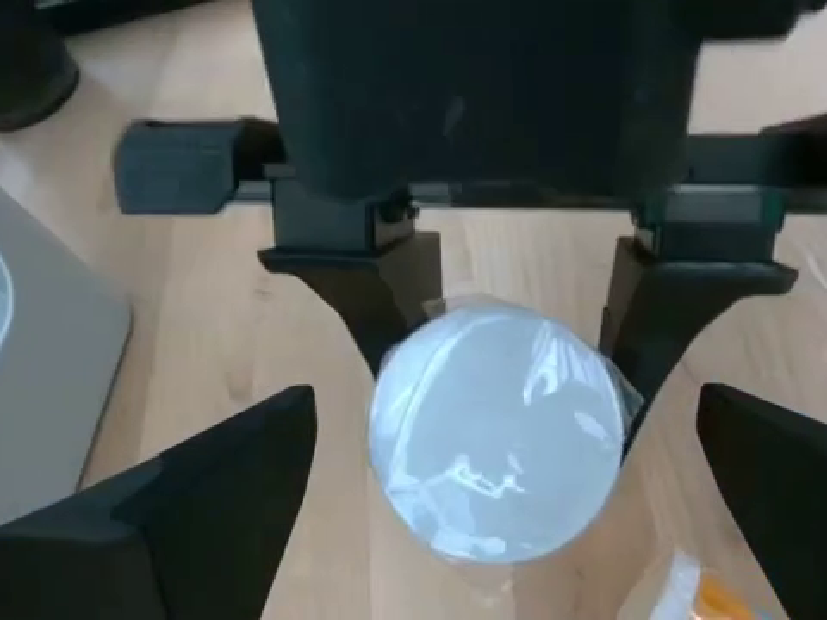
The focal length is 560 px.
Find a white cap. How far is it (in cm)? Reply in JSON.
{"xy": [498, 407], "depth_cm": 9.8}
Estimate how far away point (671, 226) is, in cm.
11.1
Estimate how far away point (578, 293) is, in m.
0.216
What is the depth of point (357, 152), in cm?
6.6
